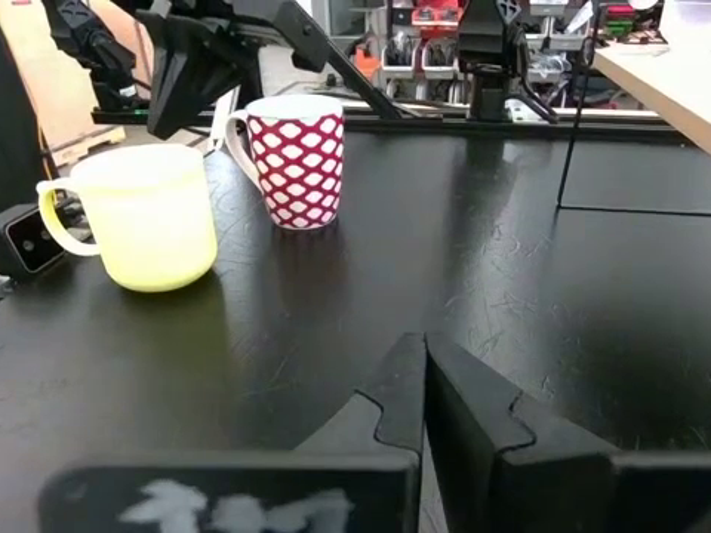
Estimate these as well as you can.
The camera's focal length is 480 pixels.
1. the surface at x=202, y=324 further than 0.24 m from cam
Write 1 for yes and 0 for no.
1
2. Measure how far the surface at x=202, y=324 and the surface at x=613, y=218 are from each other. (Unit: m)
Approximately 0.396 m.
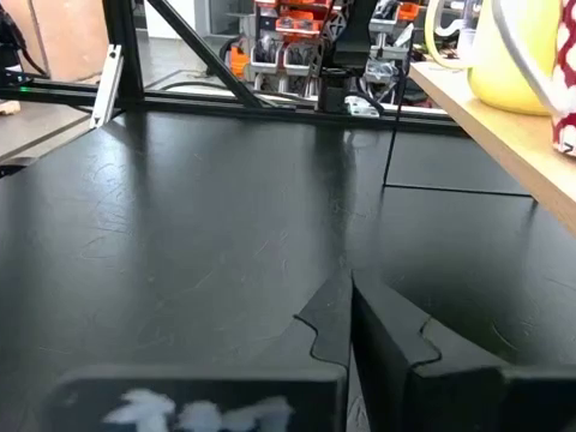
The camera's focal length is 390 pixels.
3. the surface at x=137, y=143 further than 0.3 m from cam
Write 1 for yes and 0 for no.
1
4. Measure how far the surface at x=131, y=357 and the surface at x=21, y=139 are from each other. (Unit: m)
Approximately 3.074 m.
